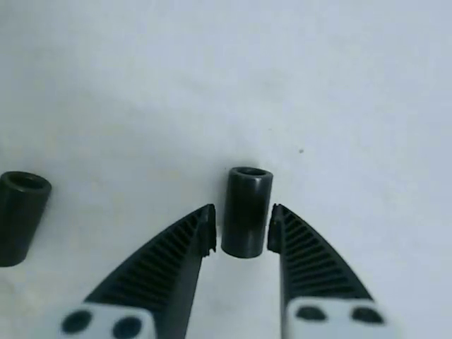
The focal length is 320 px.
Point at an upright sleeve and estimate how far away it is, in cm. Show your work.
Pixel: (246, 195)
Endpoints: (239, 258), (251, 167)
Span in the image = sqrt((251 - 239)^2 + (258 - 167)^2) = 92 px
Physical span ≈ 3.6 cm
Depth = focal length * physical span / span in the image = 320 * 3.6 / 92 = 12.5 cm
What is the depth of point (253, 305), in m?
0.15
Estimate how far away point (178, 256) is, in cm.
10.0
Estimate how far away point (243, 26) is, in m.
0.12
